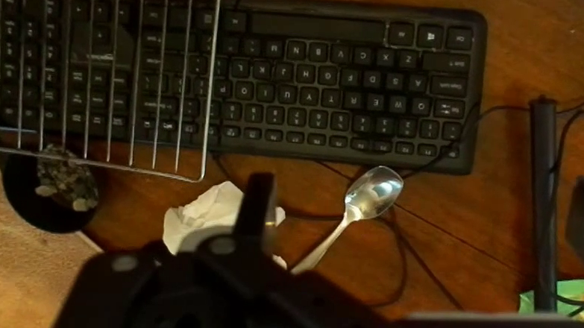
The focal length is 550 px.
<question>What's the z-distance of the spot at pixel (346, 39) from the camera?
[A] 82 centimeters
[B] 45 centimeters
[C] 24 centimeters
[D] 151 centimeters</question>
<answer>[B] 45 centimeters</answer>
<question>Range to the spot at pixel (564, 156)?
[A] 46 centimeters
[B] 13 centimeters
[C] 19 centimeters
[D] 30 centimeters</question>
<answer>[A] 46 centimeters</answer>
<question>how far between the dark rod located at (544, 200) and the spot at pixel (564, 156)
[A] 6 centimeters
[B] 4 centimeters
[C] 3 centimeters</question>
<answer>[A] 6 centimeters</answer>
